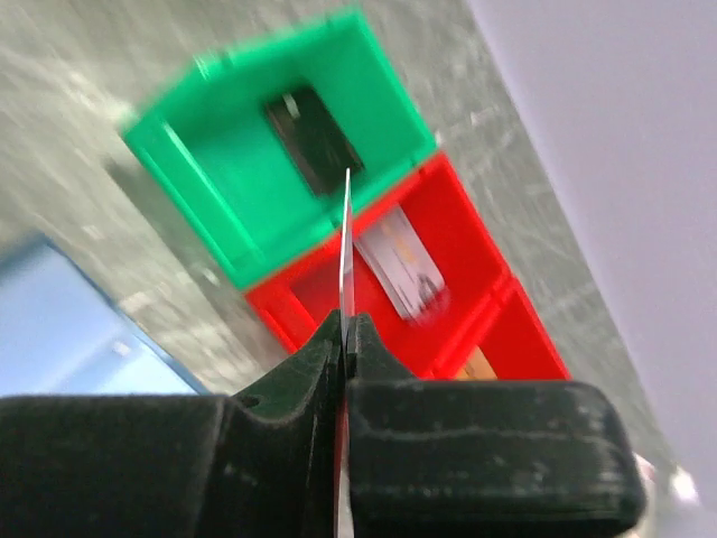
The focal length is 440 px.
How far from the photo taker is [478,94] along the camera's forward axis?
522mm

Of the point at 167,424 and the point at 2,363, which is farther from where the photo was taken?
the point at 2,363

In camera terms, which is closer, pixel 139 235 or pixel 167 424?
pixel 167 424

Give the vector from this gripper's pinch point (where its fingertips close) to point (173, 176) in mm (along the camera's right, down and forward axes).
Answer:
(-113, -70, 112)

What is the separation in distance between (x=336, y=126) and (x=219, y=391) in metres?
0.24

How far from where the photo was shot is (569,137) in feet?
1.84

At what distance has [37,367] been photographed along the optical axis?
236 mm

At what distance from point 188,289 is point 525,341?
28.7 cm

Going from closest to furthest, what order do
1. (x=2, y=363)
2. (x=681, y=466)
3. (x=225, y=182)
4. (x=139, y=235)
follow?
(x=2, y=363)
(x=139, y=235)
(x=225, y=182)
(x=681, y=466)

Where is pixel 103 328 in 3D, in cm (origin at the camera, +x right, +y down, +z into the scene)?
(-15.5, 3.7, 25.7)

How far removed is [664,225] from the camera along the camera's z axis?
0.53 metres

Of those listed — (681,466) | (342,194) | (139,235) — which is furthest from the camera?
(681,466)

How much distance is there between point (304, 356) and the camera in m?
0.10

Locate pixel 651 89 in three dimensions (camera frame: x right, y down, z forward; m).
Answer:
(0.313, -0.195, 0.480)

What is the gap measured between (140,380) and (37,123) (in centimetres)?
16.3

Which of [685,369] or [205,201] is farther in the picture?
[685,369]

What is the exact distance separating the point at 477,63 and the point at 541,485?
22.89 inches

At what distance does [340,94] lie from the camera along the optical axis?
14.36 inches

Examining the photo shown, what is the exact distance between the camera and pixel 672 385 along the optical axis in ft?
2.03

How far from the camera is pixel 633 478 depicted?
0.03 m

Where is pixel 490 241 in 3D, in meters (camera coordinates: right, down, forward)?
(0.102, -0.020, 0.363)

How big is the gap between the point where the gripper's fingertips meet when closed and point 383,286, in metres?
0.23

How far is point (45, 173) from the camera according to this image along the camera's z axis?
10.01 inches

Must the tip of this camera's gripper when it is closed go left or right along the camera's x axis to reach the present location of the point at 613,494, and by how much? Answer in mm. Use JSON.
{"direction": "right", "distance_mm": 19}

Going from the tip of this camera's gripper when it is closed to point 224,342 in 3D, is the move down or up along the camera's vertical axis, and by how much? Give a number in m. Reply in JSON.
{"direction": "down", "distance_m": 0.035}

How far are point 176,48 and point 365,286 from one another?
0.23 metres

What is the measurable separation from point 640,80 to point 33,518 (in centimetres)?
60.1
